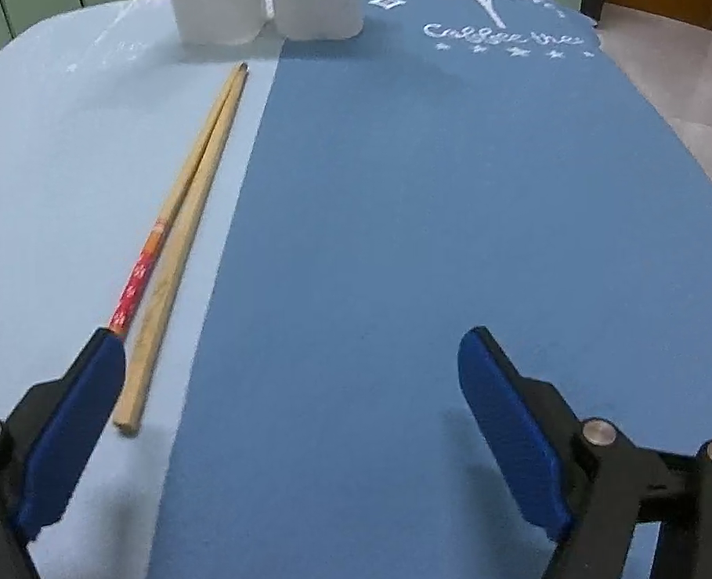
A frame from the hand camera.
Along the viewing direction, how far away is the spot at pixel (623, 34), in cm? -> 162.8 cm.
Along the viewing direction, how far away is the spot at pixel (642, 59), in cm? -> 146.9 cm.
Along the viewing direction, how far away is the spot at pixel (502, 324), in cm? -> 15.9 cm.
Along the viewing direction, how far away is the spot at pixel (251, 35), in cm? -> 31.1 cm.
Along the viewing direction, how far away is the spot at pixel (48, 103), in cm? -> 26.6 cm.
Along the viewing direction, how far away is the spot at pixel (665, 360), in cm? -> 14.7 cm.
